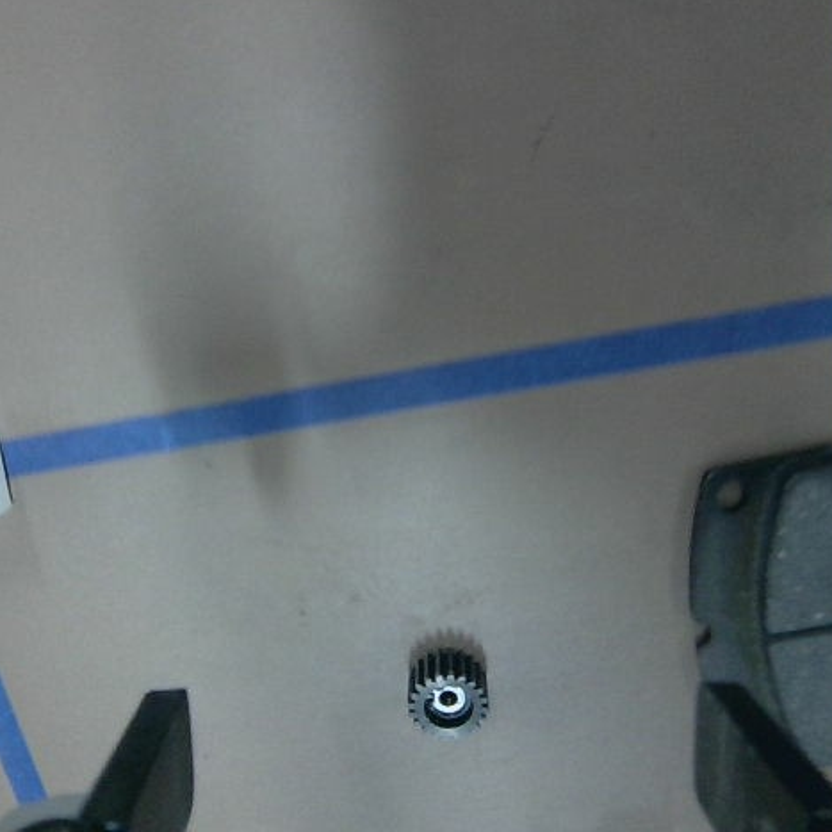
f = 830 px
**Question:** Check whether the small black toothed bearing gear at column 446, row 676 sits less than 10 centimeters away from the jaw tips. True or false?
**Answer:** true

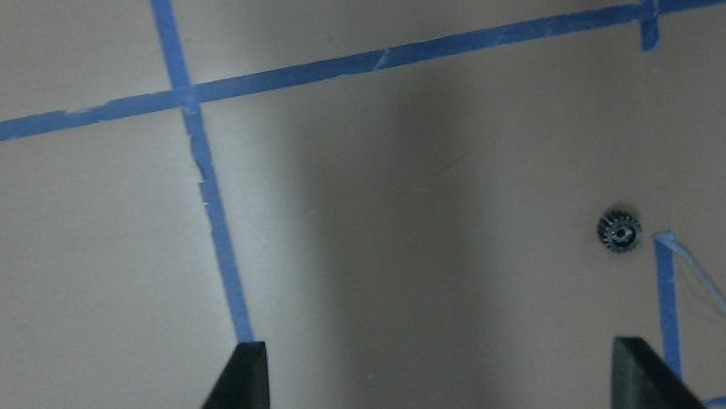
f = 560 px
**Question:** Check whether the small black toothed bearing gear at column 620, row 230 sits less than 40 centimeters away from the jaw tips. True or false?
**Answer:** true

